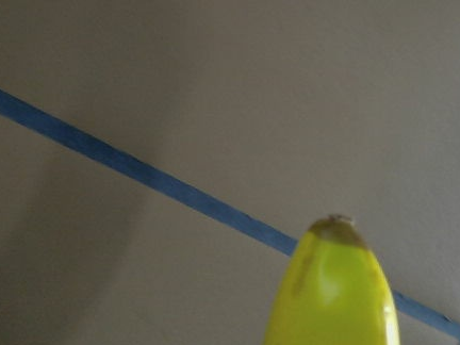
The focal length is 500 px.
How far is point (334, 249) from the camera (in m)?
0.136
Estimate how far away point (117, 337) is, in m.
0.247
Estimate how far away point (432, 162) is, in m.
0.330
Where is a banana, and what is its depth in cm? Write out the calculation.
Position in the image: (332, 315)
Edges: (278, 291), (390, 291)
Apparent size = 390 − 278 = 112 px
Physical size ≈ 3.1 cm
Distance = focal length × physical size / apparent size = 500 × 3.1 / 112 = 13.8 cm
